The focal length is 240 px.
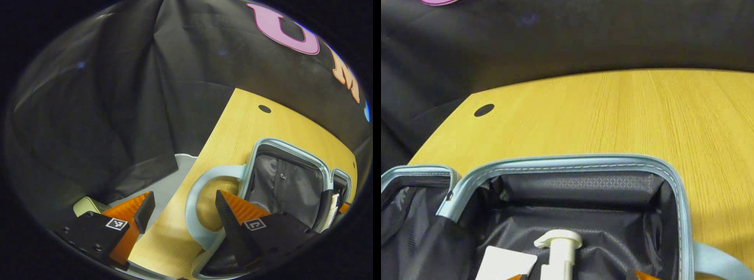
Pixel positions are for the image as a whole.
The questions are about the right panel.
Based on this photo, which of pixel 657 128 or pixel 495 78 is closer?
pixel 657 128

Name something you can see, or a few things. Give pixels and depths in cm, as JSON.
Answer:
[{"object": "suitcase", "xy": [572, 162], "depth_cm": 22.7}]

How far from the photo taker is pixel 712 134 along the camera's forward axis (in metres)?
0.315

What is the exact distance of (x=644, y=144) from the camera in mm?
332

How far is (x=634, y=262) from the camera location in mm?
181

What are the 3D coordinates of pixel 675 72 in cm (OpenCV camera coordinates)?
(26.0, -19.9, 50.8)

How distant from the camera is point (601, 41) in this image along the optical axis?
1.678ft

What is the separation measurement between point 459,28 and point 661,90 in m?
0.522

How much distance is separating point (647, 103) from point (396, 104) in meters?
0.778

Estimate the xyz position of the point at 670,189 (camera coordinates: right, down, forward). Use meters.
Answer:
(0.092, 0.047, 0.187)

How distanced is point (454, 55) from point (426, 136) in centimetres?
36.9

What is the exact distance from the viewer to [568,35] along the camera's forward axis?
0.511m

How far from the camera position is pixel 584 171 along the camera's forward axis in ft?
0.734

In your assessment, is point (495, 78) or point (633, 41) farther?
point (495, 78)

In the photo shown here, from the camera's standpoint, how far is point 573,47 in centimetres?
53.4

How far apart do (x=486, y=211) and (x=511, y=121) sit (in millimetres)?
262

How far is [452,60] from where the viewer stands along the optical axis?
0.575m

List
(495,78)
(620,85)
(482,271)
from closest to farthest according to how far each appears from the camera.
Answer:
(482,271), (620,85), (495,78)
